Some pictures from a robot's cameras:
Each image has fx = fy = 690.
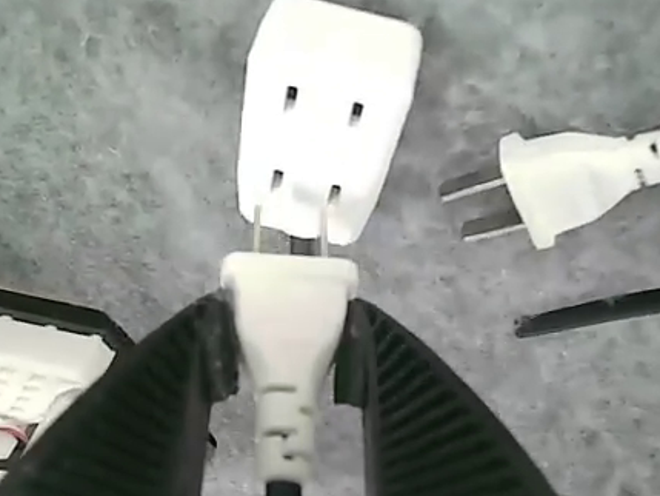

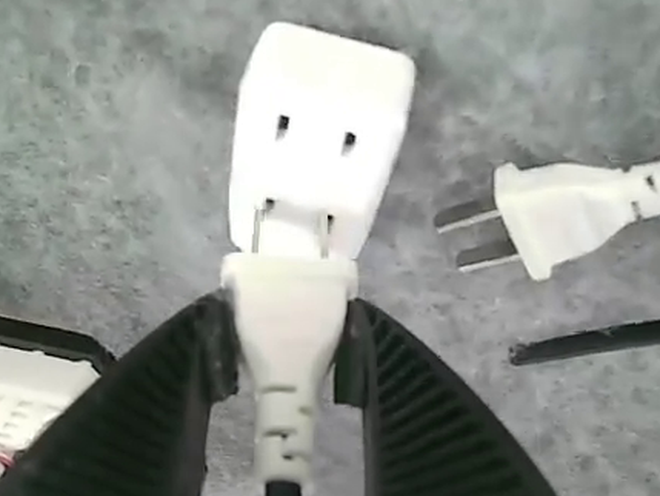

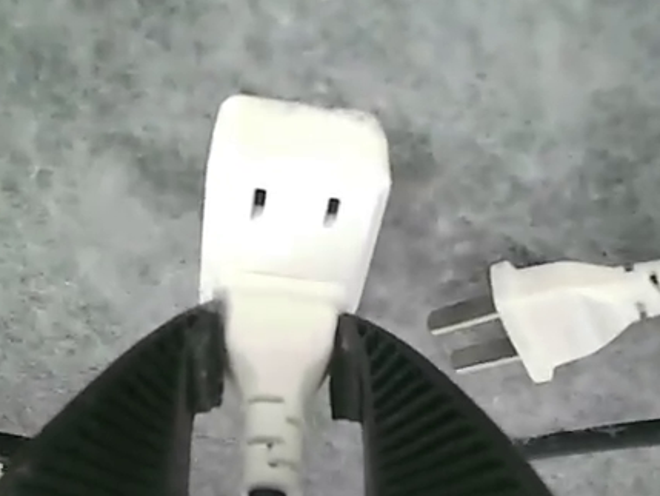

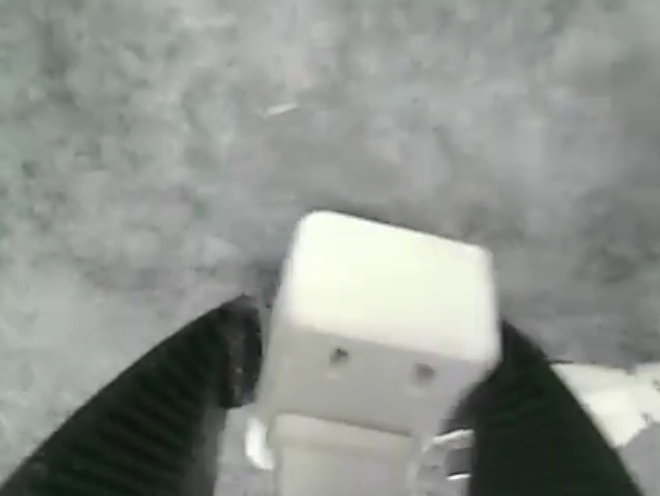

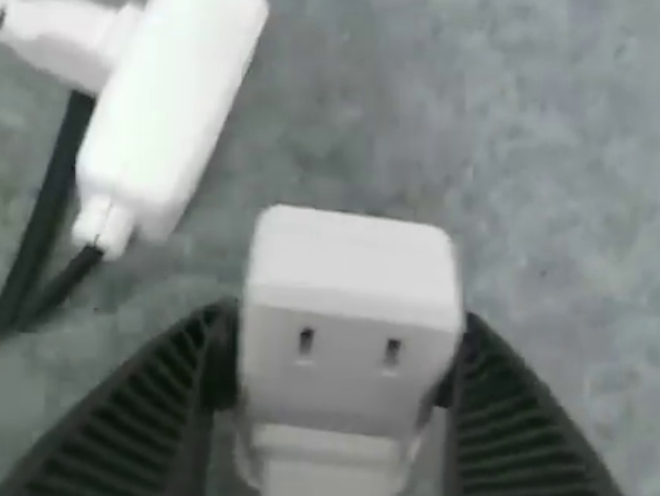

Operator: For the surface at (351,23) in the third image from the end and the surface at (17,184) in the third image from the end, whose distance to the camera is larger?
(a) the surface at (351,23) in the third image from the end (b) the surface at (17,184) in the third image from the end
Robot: b
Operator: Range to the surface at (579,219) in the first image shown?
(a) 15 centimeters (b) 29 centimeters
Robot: a
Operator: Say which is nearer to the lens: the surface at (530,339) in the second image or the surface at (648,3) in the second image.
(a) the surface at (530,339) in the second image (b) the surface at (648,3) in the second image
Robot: b
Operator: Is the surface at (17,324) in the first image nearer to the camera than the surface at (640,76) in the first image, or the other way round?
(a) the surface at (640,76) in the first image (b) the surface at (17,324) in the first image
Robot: a
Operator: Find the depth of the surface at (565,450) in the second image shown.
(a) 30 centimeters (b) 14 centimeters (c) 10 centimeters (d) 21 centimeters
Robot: d
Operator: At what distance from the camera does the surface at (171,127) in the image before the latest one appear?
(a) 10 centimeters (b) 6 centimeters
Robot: a
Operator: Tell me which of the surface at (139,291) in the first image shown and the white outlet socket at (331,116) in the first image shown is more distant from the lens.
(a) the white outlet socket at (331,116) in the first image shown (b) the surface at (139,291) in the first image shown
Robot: b
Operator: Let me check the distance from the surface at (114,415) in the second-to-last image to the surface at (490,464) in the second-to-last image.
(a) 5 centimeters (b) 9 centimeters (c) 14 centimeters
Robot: a
